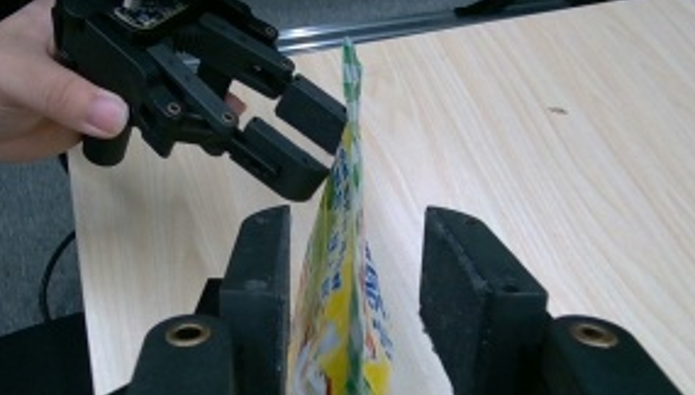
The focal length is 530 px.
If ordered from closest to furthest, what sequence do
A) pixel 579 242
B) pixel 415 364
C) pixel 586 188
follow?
pixel 415 364
pixel 579 242
pixel 586 188

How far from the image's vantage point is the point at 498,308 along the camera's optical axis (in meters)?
0.076

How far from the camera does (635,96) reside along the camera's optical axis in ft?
1.524

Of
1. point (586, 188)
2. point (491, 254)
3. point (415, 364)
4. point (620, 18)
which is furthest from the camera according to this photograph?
point (620, 18)

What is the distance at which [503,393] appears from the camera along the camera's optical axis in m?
0.080

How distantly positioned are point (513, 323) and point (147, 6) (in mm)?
224

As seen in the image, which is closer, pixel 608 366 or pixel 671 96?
pixel 608 366

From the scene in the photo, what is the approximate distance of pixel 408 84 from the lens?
17.42 inches

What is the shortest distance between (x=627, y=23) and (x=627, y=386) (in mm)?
536

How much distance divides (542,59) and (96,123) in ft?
1.251

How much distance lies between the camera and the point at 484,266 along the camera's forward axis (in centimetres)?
8.3

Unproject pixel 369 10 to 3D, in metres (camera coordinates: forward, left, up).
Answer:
(1.325, -0.052, 0.458)

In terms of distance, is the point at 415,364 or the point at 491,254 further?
the point at 415,364

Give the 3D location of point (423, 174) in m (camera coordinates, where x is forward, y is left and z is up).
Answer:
(0.396, -0.055, 0.017)

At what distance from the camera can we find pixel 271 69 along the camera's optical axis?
269 mm

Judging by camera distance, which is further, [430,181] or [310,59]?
[310,59]

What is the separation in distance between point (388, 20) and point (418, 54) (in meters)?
0.910

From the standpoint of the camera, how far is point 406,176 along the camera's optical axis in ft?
1.289

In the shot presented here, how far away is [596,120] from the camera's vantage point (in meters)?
0.444

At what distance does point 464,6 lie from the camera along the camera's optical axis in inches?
54.30

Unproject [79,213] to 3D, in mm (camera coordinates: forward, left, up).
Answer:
(345, 181, -11)

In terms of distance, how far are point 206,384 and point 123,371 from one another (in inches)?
10.79

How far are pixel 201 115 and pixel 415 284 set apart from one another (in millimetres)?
188
